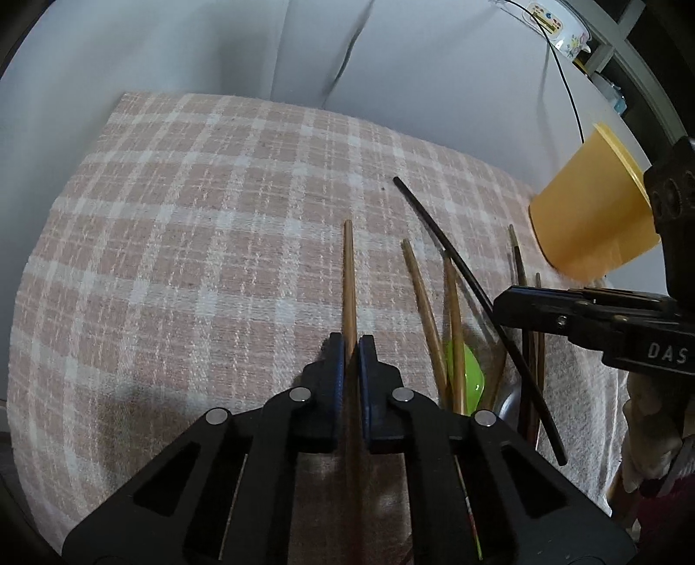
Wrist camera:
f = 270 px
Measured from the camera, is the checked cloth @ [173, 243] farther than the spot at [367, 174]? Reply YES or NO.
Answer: NO
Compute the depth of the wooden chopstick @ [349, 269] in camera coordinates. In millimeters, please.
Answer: 127 mm
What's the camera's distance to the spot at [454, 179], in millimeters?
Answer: 188 mm
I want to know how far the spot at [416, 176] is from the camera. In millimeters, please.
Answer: 175 mm
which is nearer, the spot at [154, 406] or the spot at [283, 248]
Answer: the spot at [154, 406]
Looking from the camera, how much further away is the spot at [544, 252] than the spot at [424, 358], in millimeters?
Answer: 86 mm
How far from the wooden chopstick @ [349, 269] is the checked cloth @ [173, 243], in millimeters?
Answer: 88 mm
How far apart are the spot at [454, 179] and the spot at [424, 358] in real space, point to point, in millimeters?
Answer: 141 mm
